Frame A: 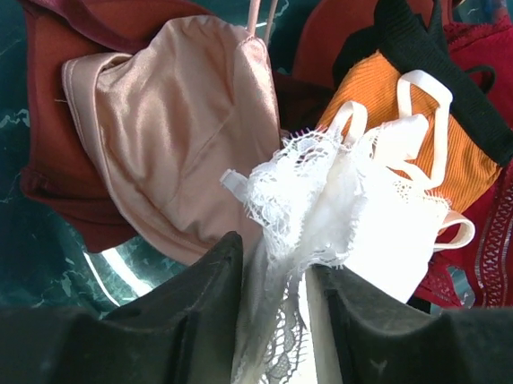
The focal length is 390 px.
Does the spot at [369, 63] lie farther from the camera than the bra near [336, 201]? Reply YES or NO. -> YES
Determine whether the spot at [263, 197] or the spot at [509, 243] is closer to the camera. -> the spot at [263, 197]
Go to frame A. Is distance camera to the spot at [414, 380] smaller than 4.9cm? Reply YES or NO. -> YES
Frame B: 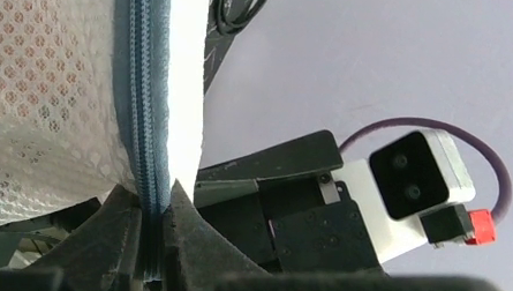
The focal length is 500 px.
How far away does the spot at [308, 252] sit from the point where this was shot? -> roughly 28.2cm
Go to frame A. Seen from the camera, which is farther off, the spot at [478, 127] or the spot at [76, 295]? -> the spot at [76, 295]
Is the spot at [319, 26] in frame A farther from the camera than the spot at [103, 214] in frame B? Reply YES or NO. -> YES
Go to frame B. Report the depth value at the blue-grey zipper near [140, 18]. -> roughly 9.1cm
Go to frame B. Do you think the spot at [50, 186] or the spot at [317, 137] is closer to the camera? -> the spot at [50, 186]
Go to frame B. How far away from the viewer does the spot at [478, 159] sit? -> roughly 68.6cm
